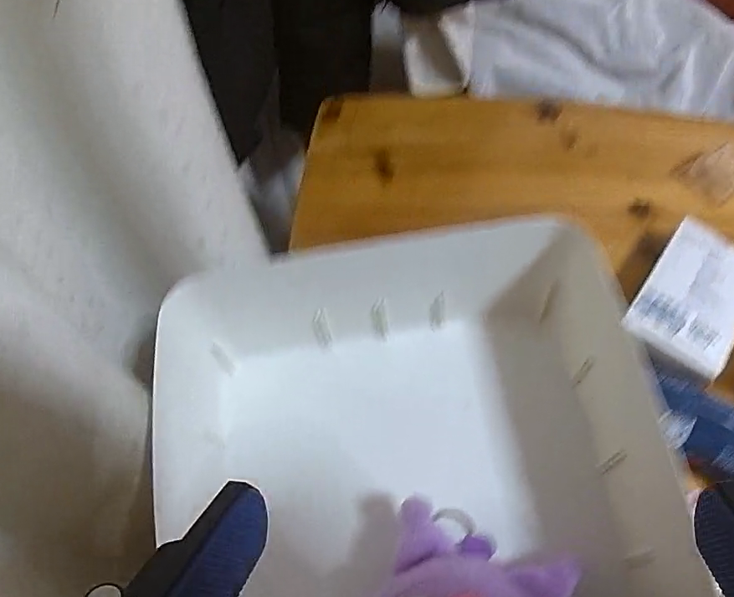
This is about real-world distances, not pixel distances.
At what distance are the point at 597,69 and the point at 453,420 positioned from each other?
0.658 m

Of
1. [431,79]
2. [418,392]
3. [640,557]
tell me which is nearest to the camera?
[640,557]

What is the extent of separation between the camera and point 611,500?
0.850ft

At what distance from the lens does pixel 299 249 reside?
427 millimetres

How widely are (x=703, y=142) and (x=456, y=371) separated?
36.8 cm

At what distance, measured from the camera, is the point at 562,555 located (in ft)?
0.824

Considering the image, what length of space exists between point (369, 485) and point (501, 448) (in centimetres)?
8.3

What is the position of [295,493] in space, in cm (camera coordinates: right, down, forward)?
(-4.6, 11.4, 29.3)

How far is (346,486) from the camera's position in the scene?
292 millimetres

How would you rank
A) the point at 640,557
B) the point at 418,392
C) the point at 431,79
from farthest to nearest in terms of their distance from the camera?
the point at 431,79
the point at 418,392
the point at 640,557

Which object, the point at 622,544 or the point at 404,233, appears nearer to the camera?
the point at 622,544

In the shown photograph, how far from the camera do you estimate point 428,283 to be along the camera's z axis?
0.312m

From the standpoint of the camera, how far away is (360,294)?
12.36 inches

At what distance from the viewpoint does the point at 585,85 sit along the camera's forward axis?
0.701m

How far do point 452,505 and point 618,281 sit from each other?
20.6cm

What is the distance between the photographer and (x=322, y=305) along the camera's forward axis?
0.317 metres

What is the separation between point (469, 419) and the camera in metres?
0.308

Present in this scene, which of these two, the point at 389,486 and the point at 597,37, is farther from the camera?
the point at 597,37

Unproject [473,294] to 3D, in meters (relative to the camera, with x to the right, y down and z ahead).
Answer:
(0.066, -0.003, 0.322)

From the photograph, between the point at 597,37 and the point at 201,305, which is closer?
the point at 201,305

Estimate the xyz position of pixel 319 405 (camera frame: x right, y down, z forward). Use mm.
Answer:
(-31, 66, 322)

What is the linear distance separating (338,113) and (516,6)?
47.4 cm

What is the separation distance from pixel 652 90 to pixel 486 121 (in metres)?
0.412
